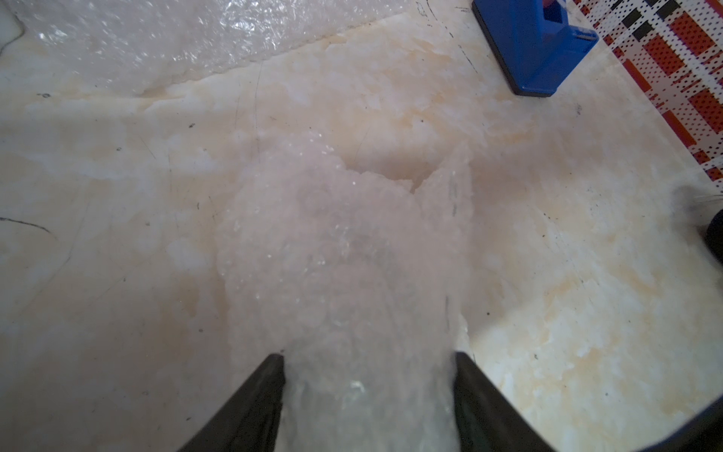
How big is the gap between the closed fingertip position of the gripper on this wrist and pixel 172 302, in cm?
10.6

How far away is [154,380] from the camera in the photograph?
119 millimetres

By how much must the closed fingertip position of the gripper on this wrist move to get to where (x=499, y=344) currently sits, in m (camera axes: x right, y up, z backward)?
(0.095, -0.029, -0.083)

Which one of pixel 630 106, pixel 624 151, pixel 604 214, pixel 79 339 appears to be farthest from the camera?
pixel 630 106

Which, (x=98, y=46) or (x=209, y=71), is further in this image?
(x=209, y=71)

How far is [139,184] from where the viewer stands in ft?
0.475

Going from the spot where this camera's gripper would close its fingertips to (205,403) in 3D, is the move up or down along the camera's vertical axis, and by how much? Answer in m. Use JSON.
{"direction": "down", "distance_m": 0.030}

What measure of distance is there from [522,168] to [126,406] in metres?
0.324

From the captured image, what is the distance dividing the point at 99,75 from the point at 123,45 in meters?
0.040

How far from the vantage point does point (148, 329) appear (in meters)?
0.124

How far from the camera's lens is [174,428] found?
0.377 feet

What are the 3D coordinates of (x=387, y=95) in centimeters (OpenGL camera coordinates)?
(2.1, 10.9, -22.9)

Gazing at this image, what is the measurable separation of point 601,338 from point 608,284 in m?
0.053

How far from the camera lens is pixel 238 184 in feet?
0.527

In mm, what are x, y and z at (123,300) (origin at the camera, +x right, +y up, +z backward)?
(-120, -36, -125)

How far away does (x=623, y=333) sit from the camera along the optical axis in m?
0.217

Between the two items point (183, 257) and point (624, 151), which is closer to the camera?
point (183, 257)

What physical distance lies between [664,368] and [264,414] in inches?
12.87

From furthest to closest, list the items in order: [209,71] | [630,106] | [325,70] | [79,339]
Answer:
[630,106] → [325,70] → [209,71] → [79,339]

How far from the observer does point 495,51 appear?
0.312 meters

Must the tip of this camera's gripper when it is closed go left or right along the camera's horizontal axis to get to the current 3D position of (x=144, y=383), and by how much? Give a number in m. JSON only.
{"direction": "left", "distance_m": 0.103}

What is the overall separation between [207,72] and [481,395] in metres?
0.232

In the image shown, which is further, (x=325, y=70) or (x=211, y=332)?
(x=325, y=70)

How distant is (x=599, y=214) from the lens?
26.4 centimetres

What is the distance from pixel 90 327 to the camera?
11.8 cm

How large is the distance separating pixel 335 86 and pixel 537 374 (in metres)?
0.258

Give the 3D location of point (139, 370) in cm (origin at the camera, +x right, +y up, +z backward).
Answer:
(-10.5, -6.4, -11.8)
